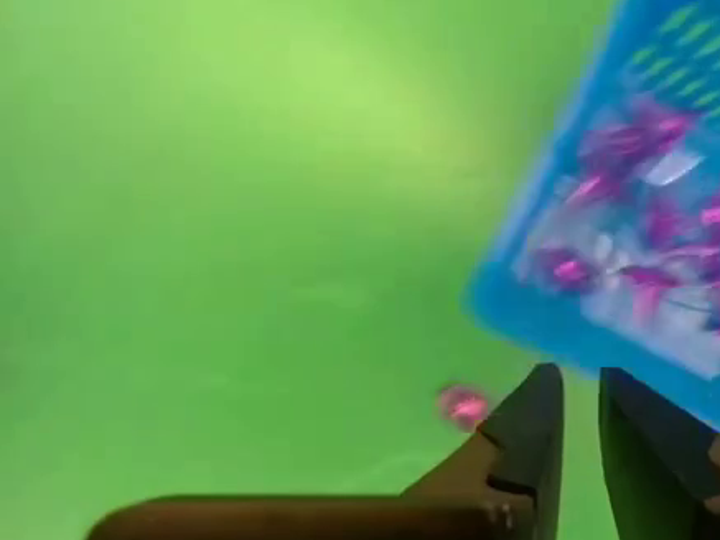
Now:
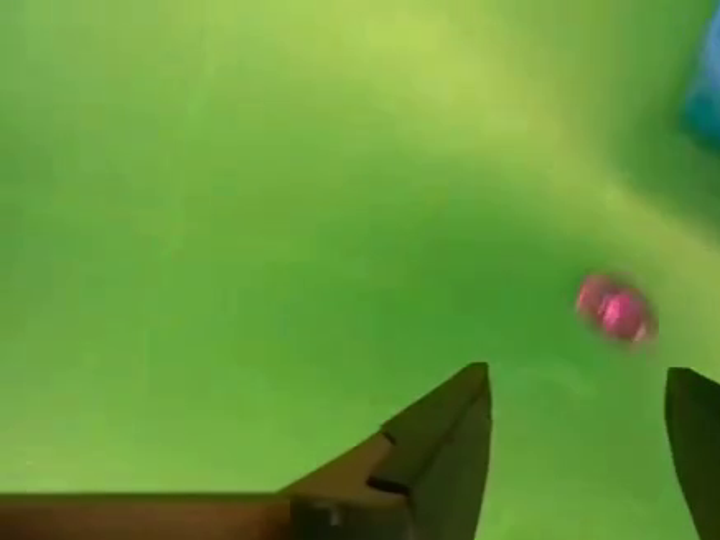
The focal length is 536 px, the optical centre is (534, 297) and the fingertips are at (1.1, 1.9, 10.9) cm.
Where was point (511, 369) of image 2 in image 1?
[386, 452]
